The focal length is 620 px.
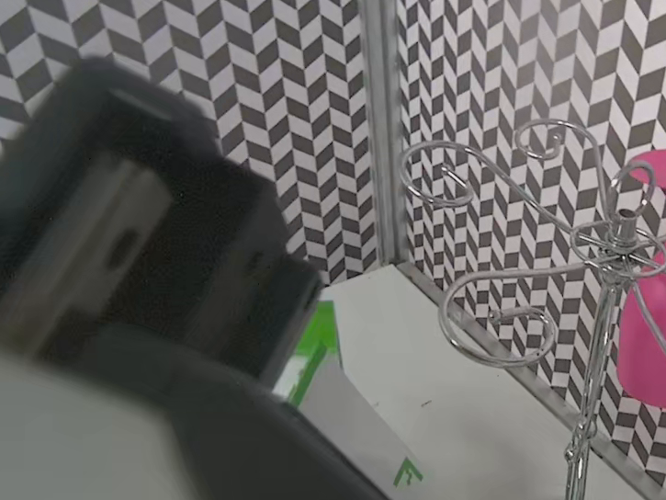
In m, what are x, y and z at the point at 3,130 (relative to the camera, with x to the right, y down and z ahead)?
(-0.263, -0.095, 0.685)

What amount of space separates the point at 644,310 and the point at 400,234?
498mm

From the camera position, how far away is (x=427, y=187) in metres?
0.779

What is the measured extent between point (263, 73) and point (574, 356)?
0.448 metres

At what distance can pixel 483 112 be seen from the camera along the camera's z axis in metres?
0.644

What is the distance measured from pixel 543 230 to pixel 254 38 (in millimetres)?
367

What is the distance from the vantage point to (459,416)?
2.139 ft

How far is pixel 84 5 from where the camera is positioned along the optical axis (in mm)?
661

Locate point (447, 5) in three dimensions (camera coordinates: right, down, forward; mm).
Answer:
(122, -239, 656)

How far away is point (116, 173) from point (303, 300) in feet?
0.170

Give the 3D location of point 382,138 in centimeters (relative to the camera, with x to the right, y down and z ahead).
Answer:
(7.1, -13.4, 83.5)

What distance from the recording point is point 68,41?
67.1 cm

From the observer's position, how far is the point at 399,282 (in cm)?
85.1

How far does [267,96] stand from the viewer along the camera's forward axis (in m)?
0.774

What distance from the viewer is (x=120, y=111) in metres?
0.099

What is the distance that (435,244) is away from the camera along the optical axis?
79.3 cm
